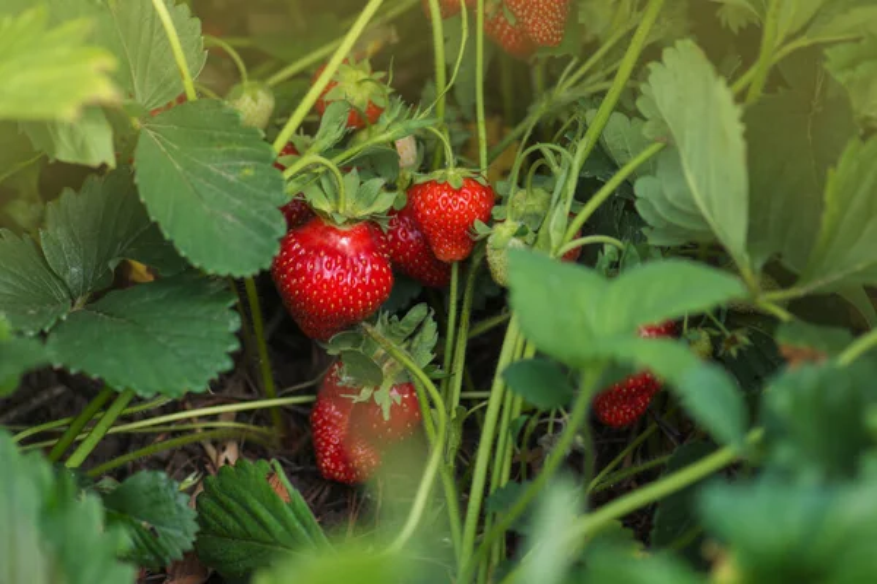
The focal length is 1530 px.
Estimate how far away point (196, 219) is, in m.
0.421
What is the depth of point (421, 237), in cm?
50.6
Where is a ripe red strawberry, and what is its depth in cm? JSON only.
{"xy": [332, 275], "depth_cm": 47.1}
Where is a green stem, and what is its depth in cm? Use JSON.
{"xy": [487, 446], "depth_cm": 44.5}
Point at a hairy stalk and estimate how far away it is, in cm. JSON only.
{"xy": [79, 424], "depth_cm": 47.2}
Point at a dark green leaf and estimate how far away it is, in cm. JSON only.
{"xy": [152, 336], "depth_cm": 42.4}
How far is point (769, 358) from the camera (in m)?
0.474
